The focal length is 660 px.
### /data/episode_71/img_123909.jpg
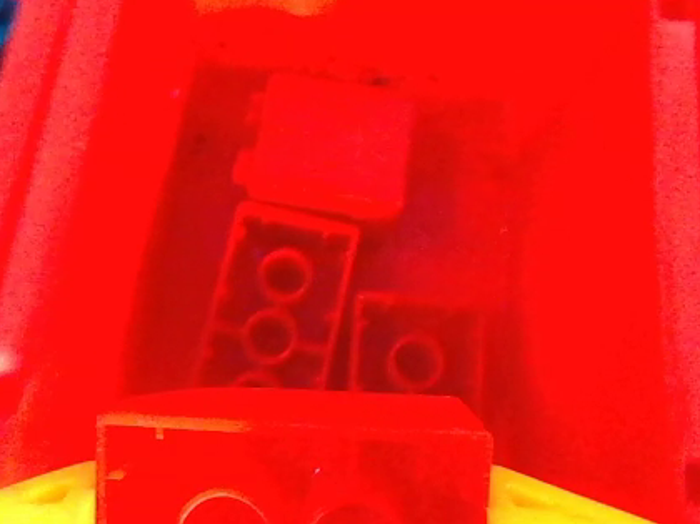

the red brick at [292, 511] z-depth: 7.7 cm
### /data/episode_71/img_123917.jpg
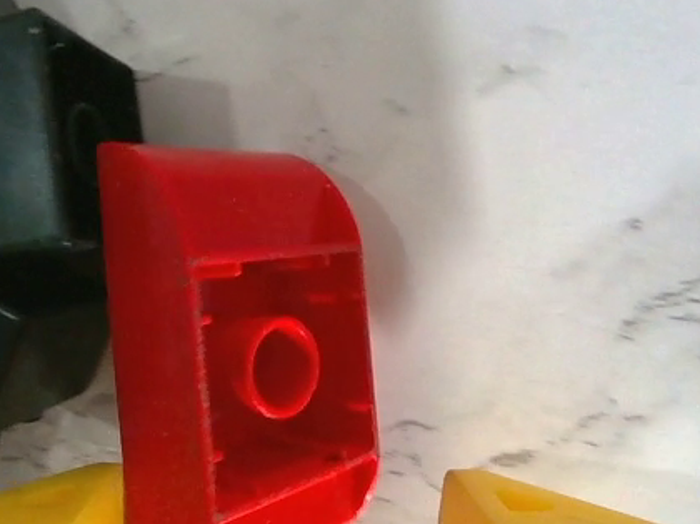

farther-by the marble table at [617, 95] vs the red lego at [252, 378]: 2.1 cm
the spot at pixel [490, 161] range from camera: 10.6 cm
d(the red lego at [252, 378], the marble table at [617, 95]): 7.0 cm
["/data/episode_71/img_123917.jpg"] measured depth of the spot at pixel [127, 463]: 8.1 cm
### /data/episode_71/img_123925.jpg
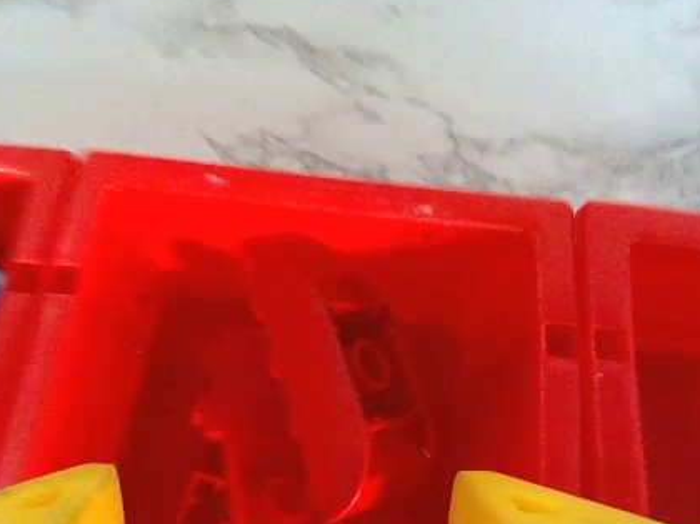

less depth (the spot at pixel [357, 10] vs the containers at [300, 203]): the containers at [300, 203]
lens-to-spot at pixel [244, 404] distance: 18.1 cm
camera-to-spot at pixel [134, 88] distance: 25.7 cm
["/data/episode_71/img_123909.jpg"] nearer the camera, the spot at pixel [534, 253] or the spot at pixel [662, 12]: the spot at pixel [662, 12]
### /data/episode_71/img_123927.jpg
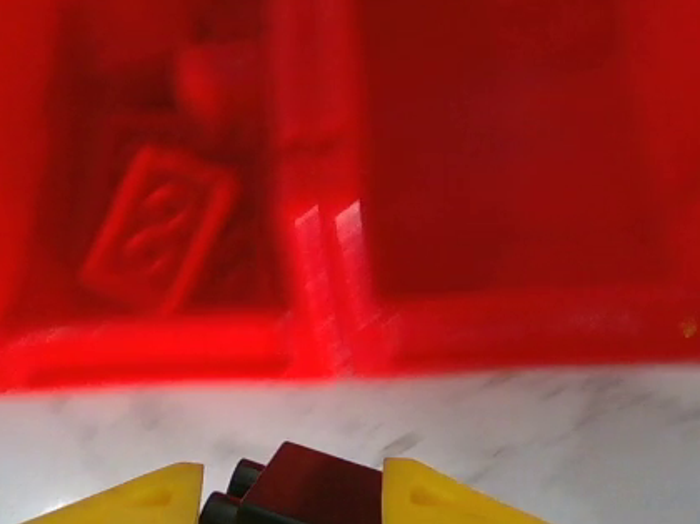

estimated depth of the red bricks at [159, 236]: 20.3 cm
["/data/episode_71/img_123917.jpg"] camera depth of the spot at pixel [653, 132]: 10.3 cm
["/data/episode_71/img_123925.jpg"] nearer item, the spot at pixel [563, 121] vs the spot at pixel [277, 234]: the spot at pixel [277, 234]
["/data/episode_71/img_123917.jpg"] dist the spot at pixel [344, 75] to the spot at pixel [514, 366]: 5.4 cm
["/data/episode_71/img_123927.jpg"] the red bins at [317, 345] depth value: 19.3 cm
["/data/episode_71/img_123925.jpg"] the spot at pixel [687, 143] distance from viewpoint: 25.9 cm
